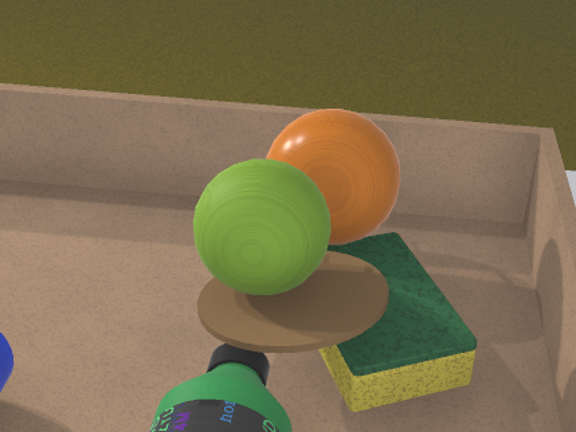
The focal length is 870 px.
range to the point at (7,362) - 443 millimetres
the sponge at (404,336) camera depth - 460 millimetres
the point at (348,403) observed depth - 456 millimetres
nearer to lens (the point at (189,396) / the coaster at (298,309)) - the point at (189,396)
